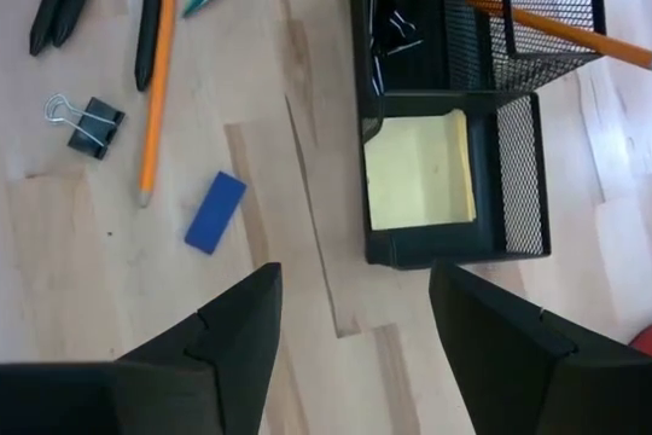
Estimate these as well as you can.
[request] If you swept your eyes down from the top edge of the picture, which of the small blue eraser located at (214, 210) or the binder clip located at (86, 123) would you come to first?
A) the small blue eraser
B) the binder clip
[reply] B
[request] Of the orange pencil located at (582, 39) or the small blue eraser located at (214, 210), which would a right-moving sweep hit last?
A) the orange pencil
B) the small blue eraser
[reply] A
[request] Reading the picture like a line of English text, which of the orange pencil located at (582, 39) or the binder clip located at (86, 123) would you reach first?
A) the binder clip
B) the orange pencil
[reply] A
[request] Suppose a robot drags the binder clip located at (86, 123) a little to the left. Relative to the image, is that away from the centre or toward the centre?
A) toward the centre
B) away from the centre
[reply] B
[request] To put the small blue eraser located at (214, 210) dead centre, is aiming the camera a bit more to the right the correct fix?
A) no
B) yes
[reply] A
